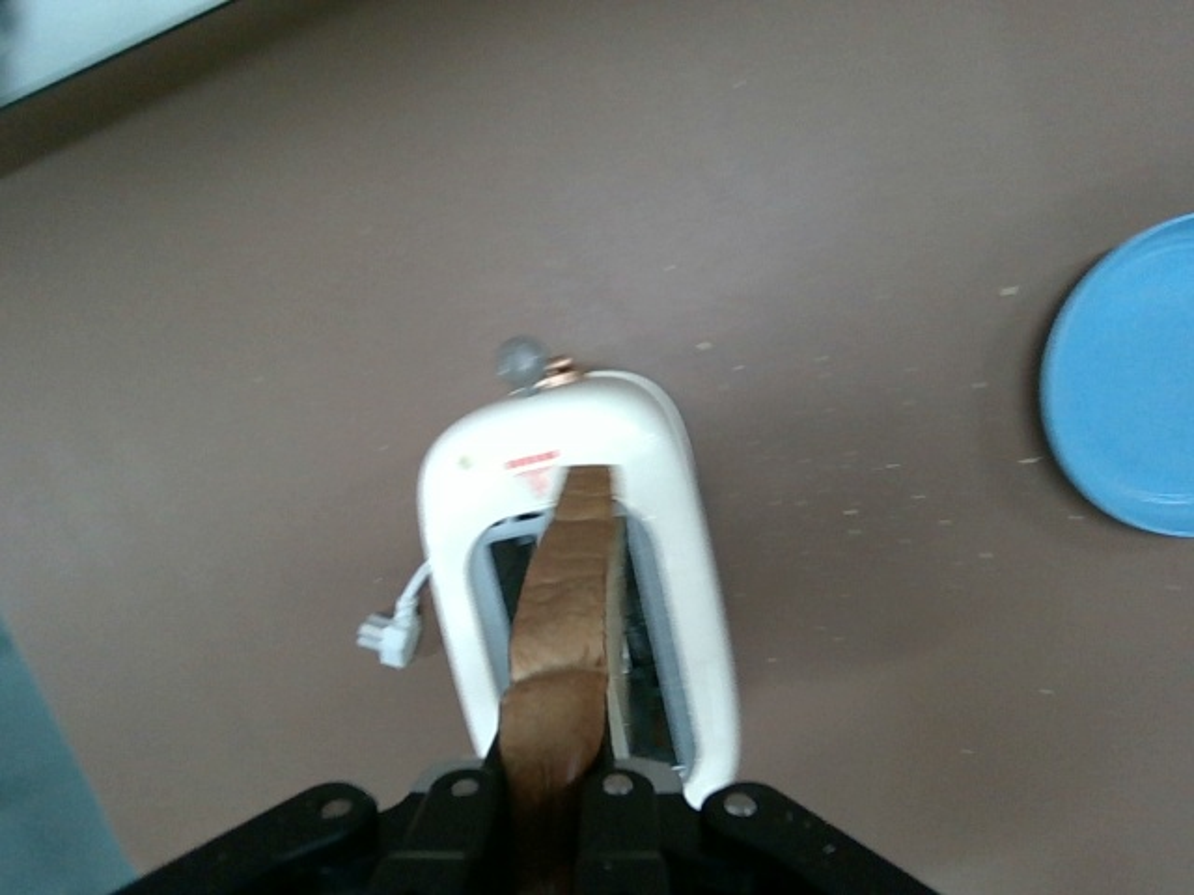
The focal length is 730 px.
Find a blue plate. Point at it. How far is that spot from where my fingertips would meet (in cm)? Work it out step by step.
Where the fingertips would meet: pixel (557, 728), depth: about 16.4 cm
Blue plate: pixel (1116, 373), depth: about 45.1 cm
Ahead = object depth - fingertip depth = 45.1 - 16.4 = 28.7 cm
Right of the fingertips: about 33.4 cm
Down from the fingertips: about -11.4 cm
Straight-line distance = sqrt(ahead^2 + right^2 + down^2) = sqrt(28.7^2 + 33.4^2 + (-11.4)^2) = 45.5 cm
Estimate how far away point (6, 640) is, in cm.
52.5
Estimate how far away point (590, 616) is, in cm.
15.7
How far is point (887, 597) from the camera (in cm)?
48.7
